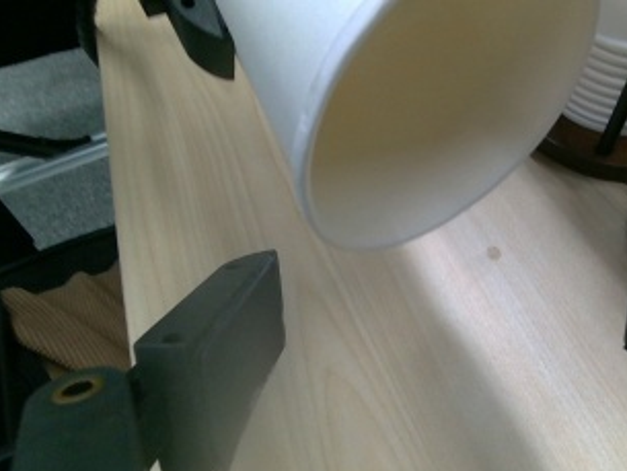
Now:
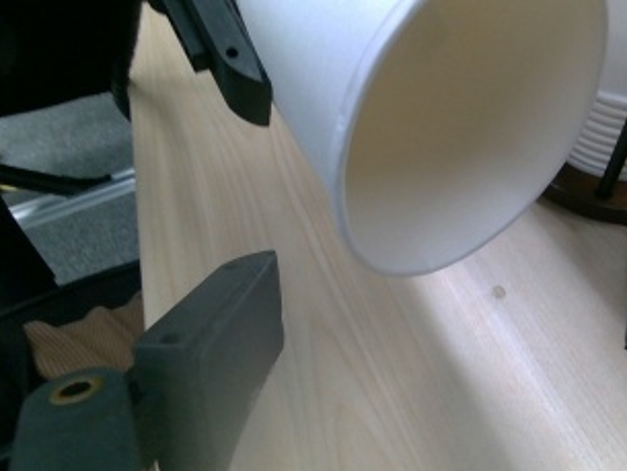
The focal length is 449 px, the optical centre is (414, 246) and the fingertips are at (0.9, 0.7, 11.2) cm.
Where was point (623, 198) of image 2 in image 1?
[625, 154]
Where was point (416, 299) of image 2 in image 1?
[407, 260]
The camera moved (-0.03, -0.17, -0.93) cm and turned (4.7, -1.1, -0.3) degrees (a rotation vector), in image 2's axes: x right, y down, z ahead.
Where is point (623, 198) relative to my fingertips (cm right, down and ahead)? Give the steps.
Same point in image 1: (625, 154)
Lens distortion: small, but the point shifts too little to triangulate reliably
Depth ≈ 20.9 cm
Right of the camera = (x − centre x) × depth ÷ focal length = (623 − 414) × 20.9 ÷ 449 = 9.7 cm
Down from the camera = (y − centre y) × depth ÷ focal length = (198 − 246) × 20.9 ÷ 449 = -2.2 cm
Offset = (right, down, depth) − fingertips = (9.7, -2.2, 20.9) − (0.9, 0.7, 11.2) = (8.8, -2.9, 9.7) cm
Between the fingers? no
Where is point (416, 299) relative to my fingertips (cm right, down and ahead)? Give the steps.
Same point in image 1: (407, 260)
Lens distortion: small
Corrected for the turn = (407, 260) rotated by (-4.7, 1.1, 0.3) degrees = (415, 297)
Shift in y = 297 − 299 = -2 px, too small to triangulate
Depth ≈ 19.9 cm
Right of the camera = (x − centre x) × depth ÷ focal length = (416 − 414) × 19.9 ÷ 449 = 0.1 cm
Down from the camera = (y − centre y) × depth ÷ focal length = (299 − 246) × 19.9 ÷ 449 = 2.3 cm
Offset = (right, down, depth) − fingertips = (0.1, 2.3, 19.9) − (0.9, 0.7, 11.2) = (-0.8, 1.6, 8.7) cm
Between the fingers? no
